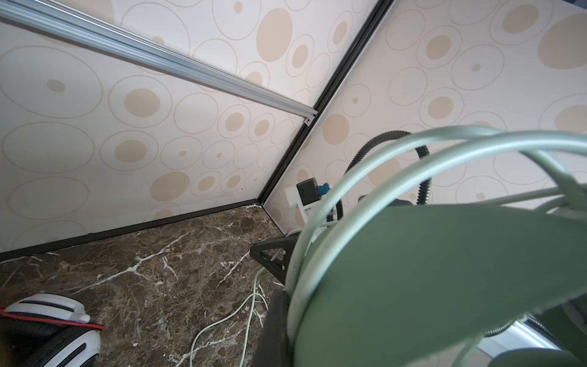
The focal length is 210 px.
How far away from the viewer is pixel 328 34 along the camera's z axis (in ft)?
1.91

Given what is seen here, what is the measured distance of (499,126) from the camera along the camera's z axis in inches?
20.52

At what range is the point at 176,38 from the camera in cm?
35.7

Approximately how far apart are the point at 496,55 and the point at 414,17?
235 mm

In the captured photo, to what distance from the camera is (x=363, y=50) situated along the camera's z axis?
0.69m

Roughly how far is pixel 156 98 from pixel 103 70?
0.09m

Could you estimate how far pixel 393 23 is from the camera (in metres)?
0.63

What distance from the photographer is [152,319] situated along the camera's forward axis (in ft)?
1.41

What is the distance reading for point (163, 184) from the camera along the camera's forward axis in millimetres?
556

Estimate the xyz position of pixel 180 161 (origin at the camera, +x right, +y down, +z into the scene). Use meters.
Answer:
(-0.293, -0.055, 0.545)

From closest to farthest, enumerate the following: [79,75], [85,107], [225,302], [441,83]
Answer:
[79,75]
[85,107]
[225,302]
[441,83]

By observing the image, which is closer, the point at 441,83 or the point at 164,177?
the point at 164,177

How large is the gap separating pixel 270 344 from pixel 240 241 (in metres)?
0.68

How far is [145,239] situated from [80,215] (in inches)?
5.51

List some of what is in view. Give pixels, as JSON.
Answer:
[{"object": "soft green headband", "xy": [445, 269]}]

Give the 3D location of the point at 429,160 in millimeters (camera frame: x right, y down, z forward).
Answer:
(39, -6, 58)

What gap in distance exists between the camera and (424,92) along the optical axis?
604 millimetres

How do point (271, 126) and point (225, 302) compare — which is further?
point (271, 126)
